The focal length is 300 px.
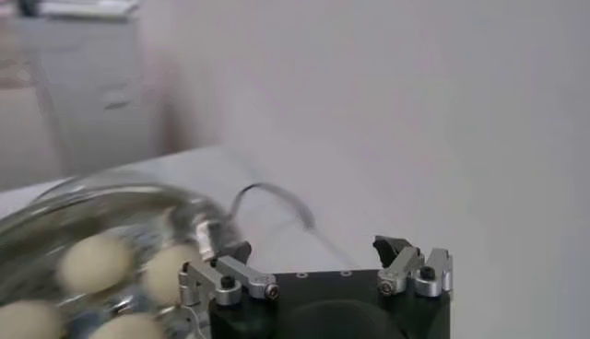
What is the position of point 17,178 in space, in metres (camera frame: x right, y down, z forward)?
(-0.961, 0.010, 1.034)

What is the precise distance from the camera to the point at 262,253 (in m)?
0.637

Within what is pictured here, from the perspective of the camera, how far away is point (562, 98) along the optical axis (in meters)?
0.283

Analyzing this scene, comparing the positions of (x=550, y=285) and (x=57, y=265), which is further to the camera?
(x=57, y=265)

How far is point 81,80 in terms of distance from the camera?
3.145 feet

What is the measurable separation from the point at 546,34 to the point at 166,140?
4.074 feet

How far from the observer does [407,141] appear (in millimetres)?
430

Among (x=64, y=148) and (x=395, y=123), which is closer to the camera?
(x=395, y=123)

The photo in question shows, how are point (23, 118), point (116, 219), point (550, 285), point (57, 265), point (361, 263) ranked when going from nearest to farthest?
point (550, 285) < point (57, 265) < point (116, 219) < point (361, 263) < point (23, 118)

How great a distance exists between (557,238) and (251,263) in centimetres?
48.3

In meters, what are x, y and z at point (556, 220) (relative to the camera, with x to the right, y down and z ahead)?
(0.274, 0.048, 0.318)

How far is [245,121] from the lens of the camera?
0.760 meters

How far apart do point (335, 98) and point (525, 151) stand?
28.4cm

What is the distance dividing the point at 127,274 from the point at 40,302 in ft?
0.294

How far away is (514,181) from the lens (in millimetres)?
337

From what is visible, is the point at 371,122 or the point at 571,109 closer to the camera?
the point at 571,109

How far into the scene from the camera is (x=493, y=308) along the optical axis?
405 millimetres

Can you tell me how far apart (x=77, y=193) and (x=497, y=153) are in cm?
54.0

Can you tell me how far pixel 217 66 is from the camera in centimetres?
78.4

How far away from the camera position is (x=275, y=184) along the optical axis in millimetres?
745

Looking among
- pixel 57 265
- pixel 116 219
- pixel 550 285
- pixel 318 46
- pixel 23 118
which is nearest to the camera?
pixel 550 285

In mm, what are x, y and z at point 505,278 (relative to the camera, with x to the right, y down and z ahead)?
(263, 131, 380)

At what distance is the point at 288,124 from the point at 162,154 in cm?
90.2
